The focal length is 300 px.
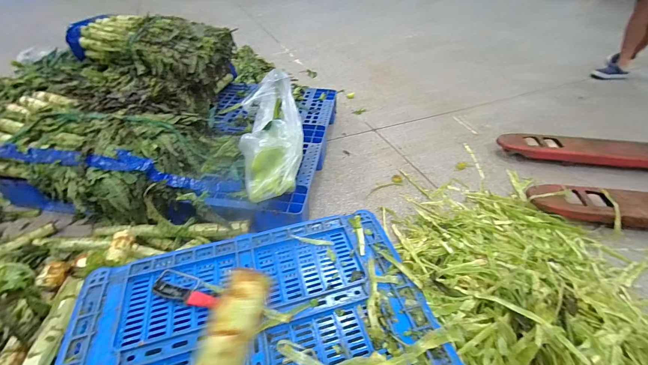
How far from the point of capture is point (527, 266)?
0.832m

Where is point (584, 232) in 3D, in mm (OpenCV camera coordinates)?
(975, 186, 1107)

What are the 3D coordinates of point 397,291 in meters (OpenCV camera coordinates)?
(0.131, 0.195, 0.528)

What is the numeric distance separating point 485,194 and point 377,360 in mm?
1024

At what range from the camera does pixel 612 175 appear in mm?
1343

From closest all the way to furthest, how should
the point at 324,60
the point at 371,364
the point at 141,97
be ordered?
the point at 371,364
the point at 141,97
the point at 324,60

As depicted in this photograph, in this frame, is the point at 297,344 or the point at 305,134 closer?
the point at 297,344

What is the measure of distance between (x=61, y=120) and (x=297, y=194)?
0.891 m

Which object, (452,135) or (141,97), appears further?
(452,135)

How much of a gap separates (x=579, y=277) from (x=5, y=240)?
73.80 inches

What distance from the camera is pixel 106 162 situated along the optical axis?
967mm

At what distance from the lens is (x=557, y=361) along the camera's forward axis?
64.0 cm

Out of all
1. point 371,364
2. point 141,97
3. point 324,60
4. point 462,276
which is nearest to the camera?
point 371,364

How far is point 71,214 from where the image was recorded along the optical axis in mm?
1154

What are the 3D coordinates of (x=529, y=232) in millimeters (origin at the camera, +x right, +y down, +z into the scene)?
(728, 179, 1051)

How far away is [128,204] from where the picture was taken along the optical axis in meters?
0.947

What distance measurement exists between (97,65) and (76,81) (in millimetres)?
142

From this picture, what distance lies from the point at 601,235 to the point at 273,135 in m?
1.258

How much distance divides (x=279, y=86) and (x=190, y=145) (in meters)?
0.414

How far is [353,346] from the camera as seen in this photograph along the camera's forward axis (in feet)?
1.522

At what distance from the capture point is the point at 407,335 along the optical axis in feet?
1.546

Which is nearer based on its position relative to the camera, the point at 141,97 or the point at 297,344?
the point at 297,344

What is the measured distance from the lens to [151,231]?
0.978 meters
